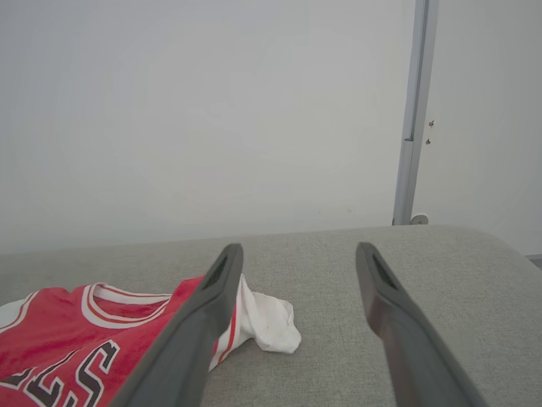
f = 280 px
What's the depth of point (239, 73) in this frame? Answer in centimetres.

approximately 49.5 cm

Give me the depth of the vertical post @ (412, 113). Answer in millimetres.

approximately 534 mm

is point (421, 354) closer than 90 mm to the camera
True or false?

true

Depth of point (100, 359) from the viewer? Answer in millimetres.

approximately 217 mm

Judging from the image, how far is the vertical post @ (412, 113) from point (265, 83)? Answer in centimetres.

approximately 29.4 cm

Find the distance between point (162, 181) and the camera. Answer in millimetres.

approximately 589 mm

